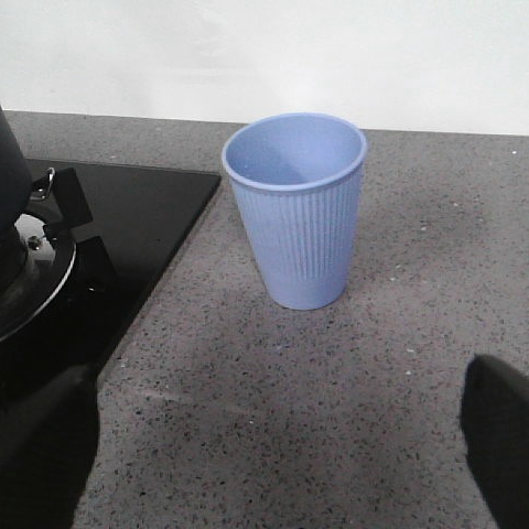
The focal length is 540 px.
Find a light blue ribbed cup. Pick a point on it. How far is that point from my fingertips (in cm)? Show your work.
Where the fingertips would meet: at (287, 399), depth ≈ 11.7 cm
Light blue ribbed cup: at (293, 165), depth ≈ 34.6 cm
Forward = object depth − fingertip depth = 34.6 − 11.7 = 22.9 cm
Right of the fingertips ≈ 0.5 cm
Down from the fingertips ≈ -8.8 cm
Distance = √(forward² + right² + down²) = √(22.9² + 0.5² + (-8.8)²) = 24.5 cm
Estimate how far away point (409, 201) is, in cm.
43.5
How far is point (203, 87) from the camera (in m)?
0.55
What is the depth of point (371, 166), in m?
0.47
